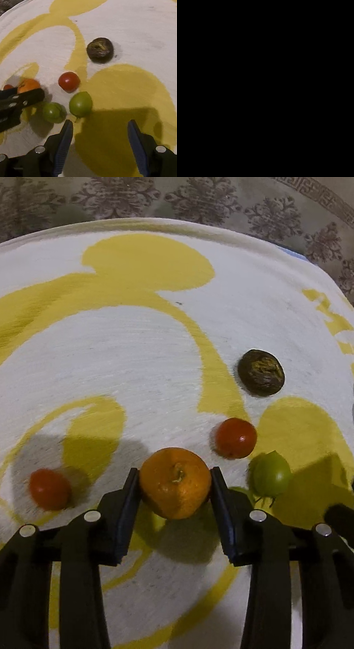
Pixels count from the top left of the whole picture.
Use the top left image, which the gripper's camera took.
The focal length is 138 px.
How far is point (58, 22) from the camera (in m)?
0.252
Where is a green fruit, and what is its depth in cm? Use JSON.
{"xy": [81, 104], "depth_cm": 16.1}
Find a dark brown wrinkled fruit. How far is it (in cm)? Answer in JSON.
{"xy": [100, 50], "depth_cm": 18.0}
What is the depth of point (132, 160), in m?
0.141
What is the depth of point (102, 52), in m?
0.179
